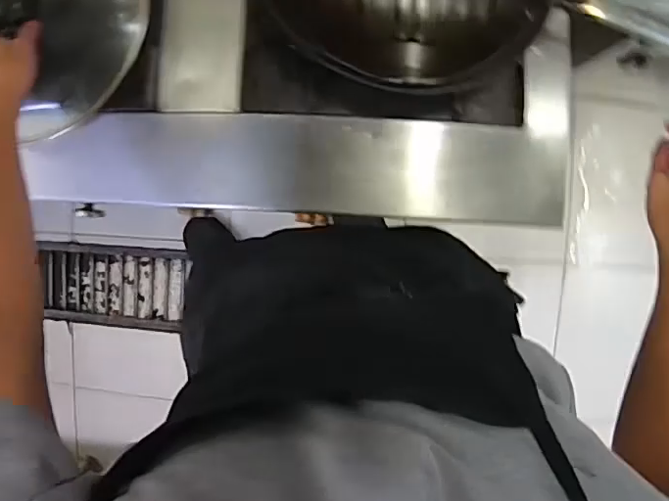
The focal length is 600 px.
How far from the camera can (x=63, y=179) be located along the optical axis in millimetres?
836

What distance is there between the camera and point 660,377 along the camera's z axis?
44.6cm

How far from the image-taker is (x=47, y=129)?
61.3 centimetres

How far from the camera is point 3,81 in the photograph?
45.6 cm

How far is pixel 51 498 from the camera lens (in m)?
0.241

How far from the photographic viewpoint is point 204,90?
2.026ft

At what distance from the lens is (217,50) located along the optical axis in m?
0.614

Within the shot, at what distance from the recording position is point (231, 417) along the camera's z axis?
0.937ft

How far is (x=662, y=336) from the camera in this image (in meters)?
0.459
